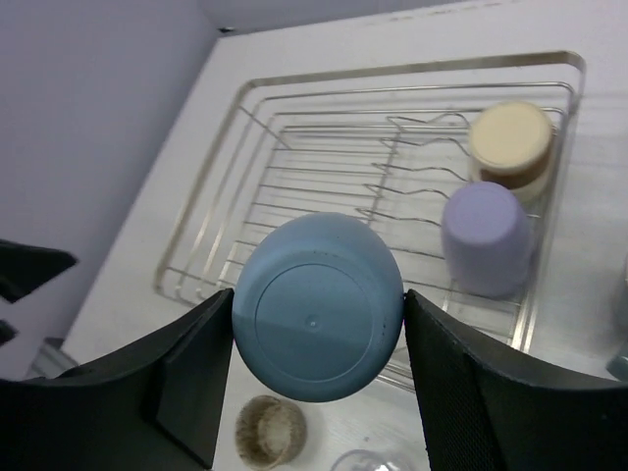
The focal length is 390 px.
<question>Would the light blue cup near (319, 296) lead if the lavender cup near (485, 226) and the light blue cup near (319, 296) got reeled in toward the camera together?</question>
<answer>yes</answer>
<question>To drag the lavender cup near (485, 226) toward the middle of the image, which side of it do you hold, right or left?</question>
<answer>left</answer>
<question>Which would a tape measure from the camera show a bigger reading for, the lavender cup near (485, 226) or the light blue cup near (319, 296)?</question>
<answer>the lavender cup</answer>
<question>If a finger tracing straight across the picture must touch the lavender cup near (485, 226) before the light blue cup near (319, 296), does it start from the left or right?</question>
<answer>right</answer>
